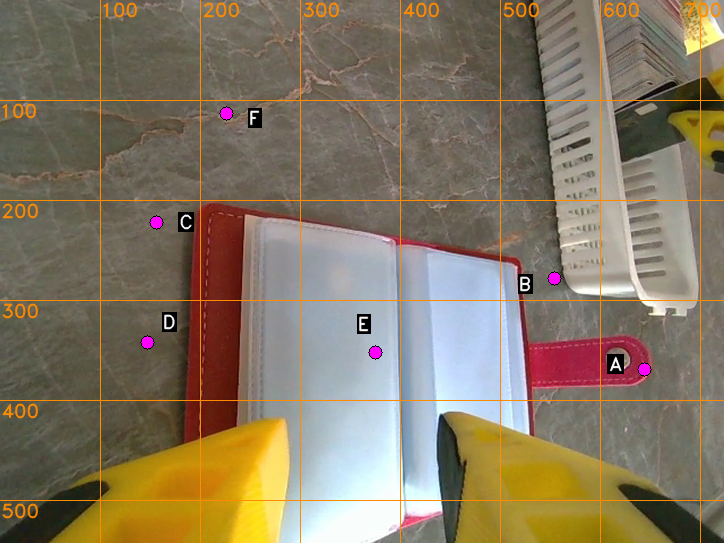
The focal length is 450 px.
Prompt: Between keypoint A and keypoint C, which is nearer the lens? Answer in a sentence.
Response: In this photo, of keypoint C and keypoint A, the one closer to the camera is keypoint C.

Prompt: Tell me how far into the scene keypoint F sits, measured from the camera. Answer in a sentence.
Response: Along the camera's viewing axis, keypoint F is 14.0 cm out.

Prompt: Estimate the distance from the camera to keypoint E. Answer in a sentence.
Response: The range from the camera to keypoint E is 14.6 cm.

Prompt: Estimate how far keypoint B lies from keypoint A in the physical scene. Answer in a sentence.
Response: The Euclidean distance from keypoint A to keypoint B measures 7.5 cm.

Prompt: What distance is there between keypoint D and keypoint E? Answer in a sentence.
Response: Between keypoint D and keypoint E, the distance is 6.8 cm.

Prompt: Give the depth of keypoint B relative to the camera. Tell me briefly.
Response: The camera is separated from keypoint B by 25.1 cm.

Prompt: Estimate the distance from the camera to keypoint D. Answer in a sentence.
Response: The estimated depth of keypoint D from the camera is 11.6 cm.

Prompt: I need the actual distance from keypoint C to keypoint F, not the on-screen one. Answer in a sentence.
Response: A straight line from keypoint C to keypoint F would be 4.3 cm long.

